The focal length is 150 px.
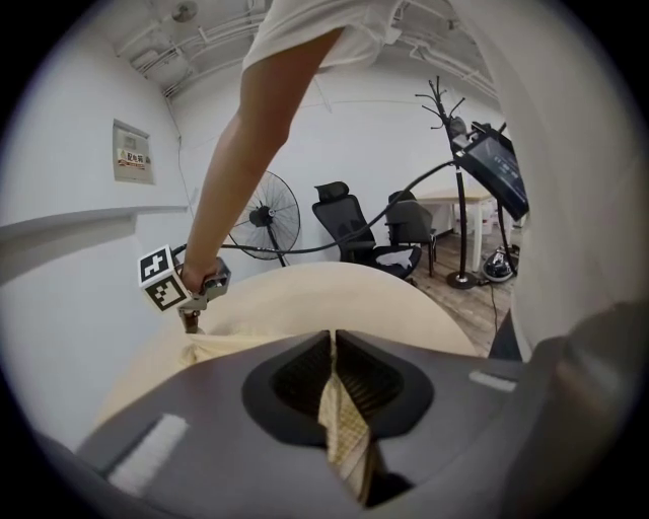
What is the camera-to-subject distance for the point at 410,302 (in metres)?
0.261

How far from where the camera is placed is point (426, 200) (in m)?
1.534

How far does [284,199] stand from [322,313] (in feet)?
4.139

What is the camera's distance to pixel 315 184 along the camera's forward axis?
4.982 ft

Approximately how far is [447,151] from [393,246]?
2.062 meters

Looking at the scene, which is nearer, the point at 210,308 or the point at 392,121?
the point at 210,308

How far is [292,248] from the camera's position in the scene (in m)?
1.626

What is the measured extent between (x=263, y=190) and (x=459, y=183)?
1.586 meters

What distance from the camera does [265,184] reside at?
1160 millimetres

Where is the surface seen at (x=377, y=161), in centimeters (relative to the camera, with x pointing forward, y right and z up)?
(158.5, 58.5, 111.1)

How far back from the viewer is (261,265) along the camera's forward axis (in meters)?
1.577

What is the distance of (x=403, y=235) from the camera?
4.159 ft

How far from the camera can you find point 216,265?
0.249 m

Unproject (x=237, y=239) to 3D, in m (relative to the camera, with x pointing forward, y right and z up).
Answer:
(0.957, -0.622, 0.109)

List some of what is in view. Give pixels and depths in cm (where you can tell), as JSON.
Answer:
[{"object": "office chair", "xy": [350, 217], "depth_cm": 128.4}, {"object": "coat stand", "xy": [450, 131]}]

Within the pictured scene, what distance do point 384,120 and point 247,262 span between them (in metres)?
2.358

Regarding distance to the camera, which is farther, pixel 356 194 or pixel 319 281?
pixel 356 194

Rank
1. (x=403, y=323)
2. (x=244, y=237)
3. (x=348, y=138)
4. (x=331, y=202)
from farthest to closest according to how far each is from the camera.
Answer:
(x=348, y=138) → (x=331, y=202) → (x=244, y=237) → (x=403, y=323)
